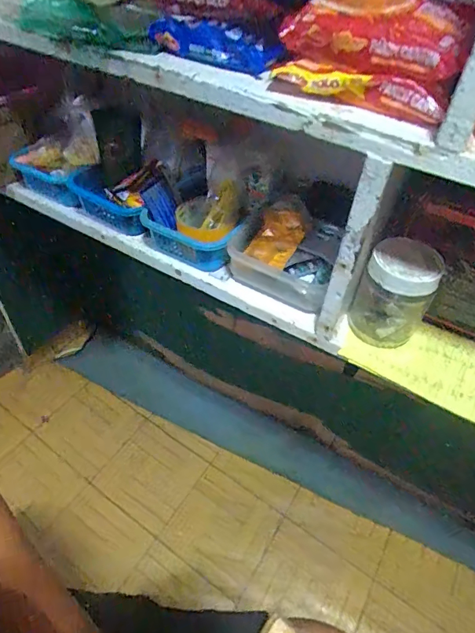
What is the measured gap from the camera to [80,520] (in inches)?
37.76

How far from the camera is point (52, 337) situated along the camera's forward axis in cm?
119.7

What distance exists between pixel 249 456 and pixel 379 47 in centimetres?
97.6

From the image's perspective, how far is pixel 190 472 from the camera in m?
1.042

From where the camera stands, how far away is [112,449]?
106.8 cm

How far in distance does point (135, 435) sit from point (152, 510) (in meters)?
0.192

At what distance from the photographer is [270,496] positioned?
100.9 centimetres

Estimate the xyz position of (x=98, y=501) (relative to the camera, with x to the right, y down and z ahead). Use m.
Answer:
(-0.328, 0.438, 0.996)

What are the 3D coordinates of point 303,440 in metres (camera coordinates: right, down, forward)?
(0.170, 0.317, 1.078)

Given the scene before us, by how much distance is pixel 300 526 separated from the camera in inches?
37.77

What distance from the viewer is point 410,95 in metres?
0.311

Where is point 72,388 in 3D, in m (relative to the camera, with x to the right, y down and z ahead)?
(-0.454, 0.199, 1.161)

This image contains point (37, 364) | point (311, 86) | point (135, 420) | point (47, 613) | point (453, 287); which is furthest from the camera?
point (37, 364)

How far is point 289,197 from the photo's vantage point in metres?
0.567

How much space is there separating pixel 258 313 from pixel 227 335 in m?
0.523

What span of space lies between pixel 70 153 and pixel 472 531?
1.104m

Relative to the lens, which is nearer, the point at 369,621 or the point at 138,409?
the point at 369,621

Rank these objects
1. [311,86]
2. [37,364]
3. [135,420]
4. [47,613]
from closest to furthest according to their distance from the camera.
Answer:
1. [47,613]
2. [311,86]
3. [135,420]
4. [37,364]

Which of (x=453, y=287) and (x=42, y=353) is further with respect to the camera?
(x=42, y=353)

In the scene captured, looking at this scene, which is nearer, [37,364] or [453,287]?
[453,287]

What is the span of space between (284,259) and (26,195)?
1.431 ft

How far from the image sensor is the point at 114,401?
3.745ft

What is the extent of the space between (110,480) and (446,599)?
783 mm
